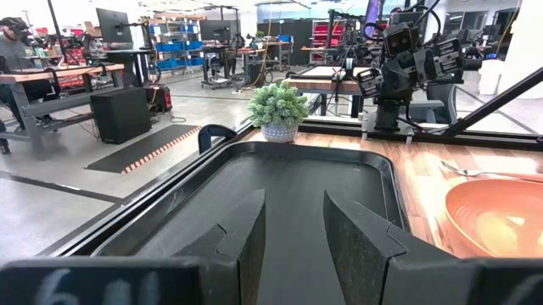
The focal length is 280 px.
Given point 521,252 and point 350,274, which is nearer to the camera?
point 350,274

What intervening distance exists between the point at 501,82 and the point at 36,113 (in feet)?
20.079

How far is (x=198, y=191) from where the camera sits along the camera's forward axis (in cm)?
48.9

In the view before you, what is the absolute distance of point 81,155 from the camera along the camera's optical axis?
3105 mm

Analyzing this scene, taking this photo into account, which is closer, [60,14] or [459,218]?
[459,218]

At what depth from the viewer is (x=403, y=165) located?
575 millimetres

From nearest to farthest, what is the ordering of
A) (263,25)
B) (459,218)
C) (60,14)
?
(459,218) → (60,14) → (263,25)

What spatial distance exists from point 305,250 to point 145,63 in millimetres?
5007

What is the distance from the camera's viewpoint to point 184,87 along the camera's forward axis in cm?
623.8

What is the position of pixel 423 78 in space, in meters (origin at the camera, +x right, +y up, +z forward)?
(0.286, 0.146, 0.519)

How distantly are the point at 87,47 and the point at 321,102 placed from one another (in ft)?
11.355

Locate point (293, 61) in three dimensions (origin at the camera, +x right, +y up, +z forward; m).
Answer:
(0.411, 1.947, 5.721)

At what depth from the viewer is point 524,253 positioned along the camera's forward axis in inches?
13.19

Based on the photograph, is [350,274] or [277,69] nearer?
[350,274]

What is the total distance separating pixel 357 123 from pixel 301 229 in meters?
0.510

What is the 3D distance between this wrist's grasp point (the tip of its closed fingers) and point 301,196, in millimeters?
366

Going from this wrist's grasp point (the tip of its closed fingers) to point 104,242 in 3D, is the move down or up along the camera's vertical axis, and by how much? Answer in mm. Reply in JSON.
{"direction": "down", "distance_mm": 89}

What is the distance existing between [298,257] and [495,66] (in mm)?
5138

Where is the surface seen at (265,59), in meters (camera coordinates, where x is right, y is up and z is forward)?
(-0.168, 1.937, 5.591)

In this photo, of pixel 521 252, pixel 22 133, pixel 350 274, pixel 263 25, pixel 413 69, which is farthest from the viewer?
pixel 263 25

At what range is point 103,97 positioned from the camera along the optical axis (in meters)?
3.227

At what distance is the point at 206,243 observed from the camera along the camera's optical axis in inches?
2.49

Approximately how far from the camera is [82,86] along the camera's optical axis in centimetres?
351.4

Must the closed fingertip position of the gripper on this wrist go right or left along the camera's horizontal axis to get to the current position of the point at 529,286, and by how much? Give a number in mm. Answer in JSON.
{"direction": "right", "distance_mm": 24}

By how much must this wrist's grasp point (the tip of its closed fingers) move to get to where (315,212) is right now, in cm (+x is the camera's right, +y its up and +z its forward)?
(5.4, -7.0, 31.4)

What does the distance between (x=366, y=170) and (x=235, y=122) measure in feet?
11.543

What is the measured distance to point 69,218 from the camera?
6.473 ft
